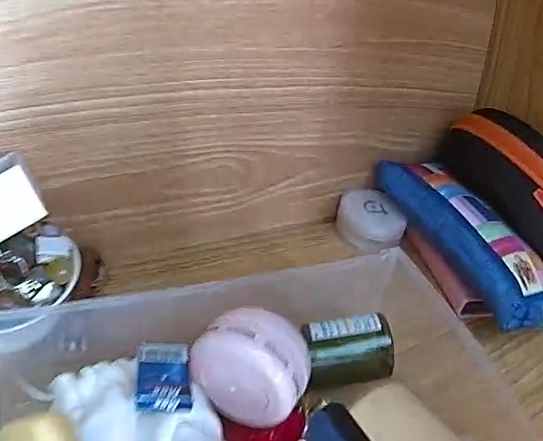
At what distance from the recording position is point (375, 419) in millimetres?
229

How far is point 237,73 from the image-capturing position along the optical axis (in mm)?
351

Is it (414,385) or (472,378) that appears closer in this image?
(472,378)

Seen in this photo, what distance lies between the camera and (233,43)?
1.106 feet

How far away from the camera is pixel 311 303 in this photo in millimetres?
304

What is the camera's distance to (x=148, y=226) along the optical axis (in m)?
0.377

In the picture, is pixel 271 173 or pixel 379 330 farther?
pixel 271 173

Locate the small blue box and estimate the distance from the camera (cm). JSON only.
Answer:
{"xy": [164, 386], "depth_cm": 22.1}

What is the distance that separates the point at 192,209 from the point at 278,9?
168 mm

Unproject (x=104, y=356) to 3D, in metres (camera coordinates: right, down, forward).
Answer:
(-0.091, 0.075, 0.259)

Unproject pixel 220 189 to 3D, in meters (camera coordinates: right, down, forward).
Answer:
(-0.040, -0.024, 0.395)

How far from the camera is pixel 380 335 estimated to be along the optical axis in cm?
28.3

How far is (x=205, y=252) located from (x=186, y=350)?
158 mm

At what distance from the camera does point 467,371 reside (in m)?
0.258

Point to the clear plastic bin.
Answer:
(431, 283)

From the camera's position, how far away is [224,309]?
0.272m

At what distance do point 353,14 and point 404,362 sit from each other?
255mm

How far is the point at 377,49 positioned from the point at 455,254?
174mm

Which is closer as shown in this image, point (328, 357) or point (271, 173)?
point (328, 357)
